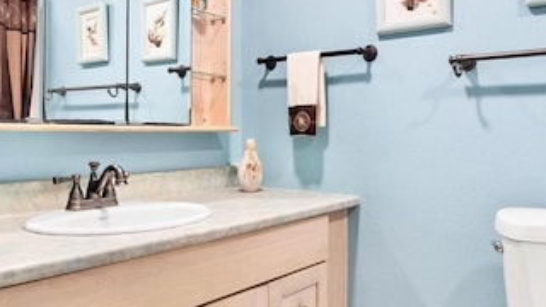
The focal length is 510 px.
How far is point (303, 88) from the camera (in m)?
1.96
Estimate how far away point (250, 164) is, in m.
2.02
